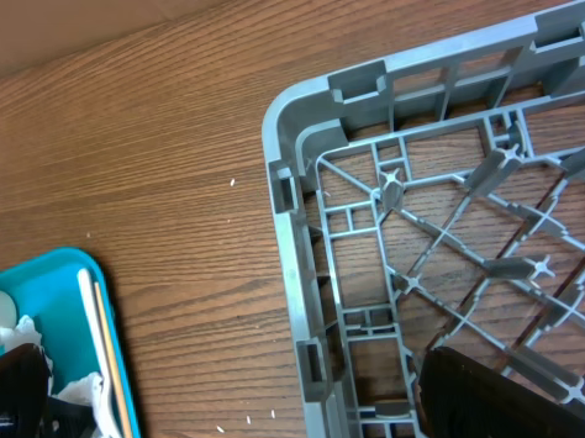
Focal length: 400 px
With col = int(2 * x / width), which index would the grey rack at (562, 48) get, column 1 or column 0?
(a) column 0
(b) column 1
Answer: (b) column 1
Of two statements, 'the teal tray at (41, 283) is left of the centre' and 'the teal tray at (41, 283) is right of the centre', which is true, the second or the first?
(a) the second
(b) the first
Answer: (b) the first
